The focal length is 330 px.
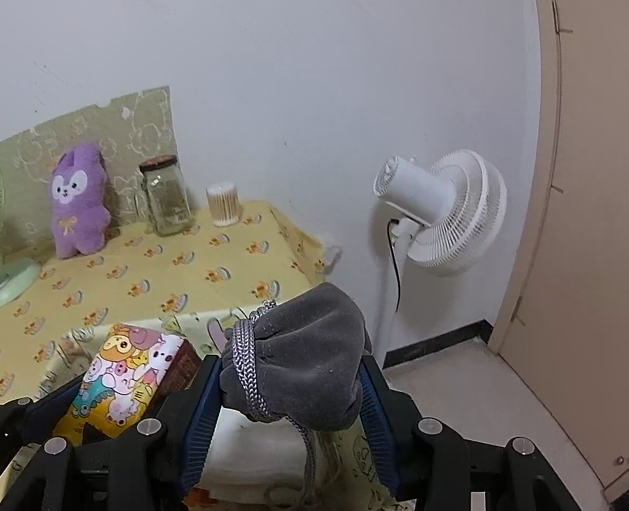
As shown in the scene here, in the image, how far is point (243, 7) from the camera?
1.683 feet

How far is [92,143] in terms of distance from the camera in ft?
1.752

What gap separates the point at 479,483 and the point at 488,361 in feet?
4.500

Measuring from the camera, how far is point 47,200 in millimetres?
544

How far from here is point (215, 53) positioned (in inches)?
21.49

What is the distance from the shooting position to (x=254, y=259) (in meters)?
0.474

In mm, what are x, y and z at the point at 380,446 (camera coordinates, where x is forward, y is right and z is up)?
(78, 19, -52)

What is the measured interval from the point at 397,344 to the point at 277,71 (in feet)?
3.102

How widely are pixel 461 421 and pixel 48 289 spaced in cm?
123.6

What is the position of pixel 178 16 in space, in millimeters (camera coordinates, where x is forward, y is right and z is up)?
(480, -254, 487)

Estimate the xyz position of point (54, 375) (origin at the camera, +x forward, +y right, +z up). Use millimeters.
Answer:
(153, -170, -76)

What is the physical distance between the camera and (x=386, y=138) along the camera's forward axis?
2.440 ft

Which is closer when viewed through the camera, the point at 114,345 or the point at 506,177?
the point at 114,345

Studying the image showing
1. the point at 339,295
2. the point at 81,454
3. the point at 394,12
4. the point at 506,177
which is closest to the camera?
the point at 81,454

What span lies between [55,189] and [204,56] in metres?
0.397

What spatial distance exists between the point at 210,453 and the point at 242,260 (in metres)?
0.344

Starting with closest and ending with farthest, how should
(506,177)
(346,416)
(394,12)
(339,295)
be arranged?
1. (346,416)
2. (339,295)
3. (394,12)
4. (506,177)

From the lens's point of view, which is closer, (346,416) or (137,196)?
(346,416)

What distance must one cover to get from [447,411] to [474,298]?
429 mm

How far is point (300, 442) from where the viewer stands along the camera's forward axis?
0.503 ft

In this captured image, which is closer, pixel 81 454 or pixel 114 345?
pixel 81 454

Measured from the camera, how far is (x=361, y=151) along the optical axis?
2.430 feet

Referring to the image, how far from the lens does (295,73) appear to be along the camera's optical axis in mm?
615
